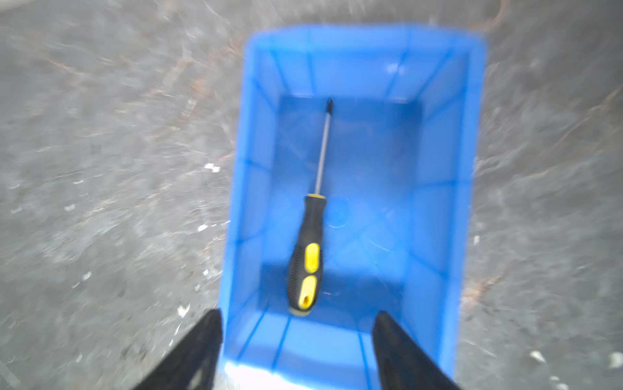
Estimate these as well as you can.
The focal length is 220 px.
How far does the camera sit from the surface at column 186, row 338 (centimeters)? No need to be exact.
8 cm or so.

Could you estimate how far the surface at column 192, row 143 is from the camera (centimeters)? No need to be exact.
Approximately 21 cm.

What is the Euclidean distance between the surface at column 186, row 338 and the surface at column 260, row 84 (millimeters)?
I get 134 mm.

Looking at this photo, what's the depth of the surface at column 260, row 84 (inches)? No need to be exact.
About 6 in from the camera.

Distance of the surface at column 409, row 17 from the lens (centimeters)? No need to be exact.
It's 18 cm away.

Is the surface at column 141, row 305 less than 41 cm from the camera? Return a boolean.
True

